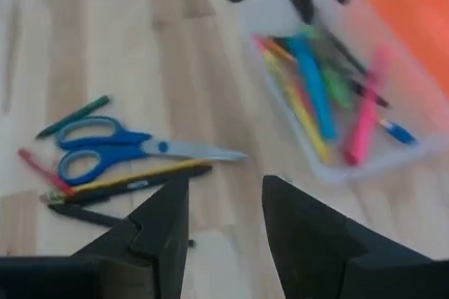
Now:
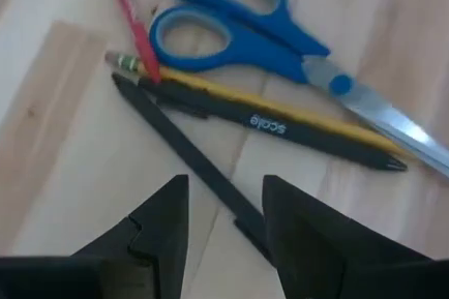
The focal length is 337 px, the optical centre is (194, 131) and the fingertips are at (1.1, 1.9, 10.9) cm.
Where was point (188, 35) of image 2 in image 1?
[79, 164]
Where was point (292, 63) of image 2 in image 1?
[136, 150]
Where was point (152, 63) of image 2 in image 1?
[66, 188]
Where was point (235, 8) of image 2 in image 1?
[96, 140]
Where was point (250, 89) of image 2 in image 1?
[123, 173]
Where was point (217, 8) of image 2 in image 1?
[87, 144]
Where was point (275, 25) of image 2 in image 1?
[119, 137]
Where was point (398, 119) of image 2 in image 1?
[198, 147]
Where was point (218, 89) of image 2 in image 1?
[107, 182]
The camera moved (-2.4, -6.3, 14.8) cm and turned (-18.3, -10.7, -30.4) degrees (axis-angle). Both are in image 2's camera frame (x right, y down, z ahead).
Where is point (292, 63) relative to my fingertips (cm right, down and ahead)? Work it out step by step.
Match in image 1: (136, 150)
Lens distortion: small
With the camera's turn undone = (136, 150) rotated by (18.3, 10.7, 30.4) degrees = (223, 29)
Parallax in x = 223 - 292 = -69 px
Pixels from centre = 223 - 194 = 29 px
Depth = (focal length * move right - pixels from centre * move ahead) / parallax = (337 * (-2.4) - 29 * 14.8) / (-69) = (-808.8 - 429.2) / (-69) = -1238 / (-69) = 17.9 cm
Right of the camera = (x - centre x) * depth / focal length = (292 - 194) * 17.9 / 337 = 5.2 cm
Down from the camera = (y - centre y) * depth / focal length = (63 - 131) * 17.9 / 337 = -3.6 cm
From the fingertips = (right, down, depth) - fingertips = (5.2, -3.6, 17.9) - (1.1, 1.9, 10.9) = (4.1, -5.5, 7.0) cm
If I closed now, would that point be between the fingertips? no
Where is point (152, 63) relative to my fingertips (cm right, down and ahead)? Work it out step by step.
Match in image 1: (66, 188)
Lens distortion: small
With the camera's turn undone = (66, 188) rotated by (18.3, 10.7, 30.4) degrees = (147, 29)
Parallax in y = 29 - 63 = -34 px
Pixels from centre = 29 - 131 = -102 px
Depth = (focal length * move down - pixels from centre * move ahead) / parallax = (337 * (-6.3) - (-102) * 14.8) / (-34) = (-2123.1 - (-1509.6)) / (-34) = -613.5 / (-34) = 18.0 cm
Right of the camera = (x - centre x) * depth / focal length = (152 - 194) * 18.0 / 337 = -2.2 cm
Down from the camera = (y - centre y) * depth / focal length = (63 - 131) * 18.0 / 337 = -3.6 cm
From the fingertips = (right, down, depth) - fingertips = (-2.2, -3.6, 18.0) - (1.1, 1.9, 10.9) = (-3.3, -5.5, 7.1) cm
If I closed now, would that point be between the fingertips? no
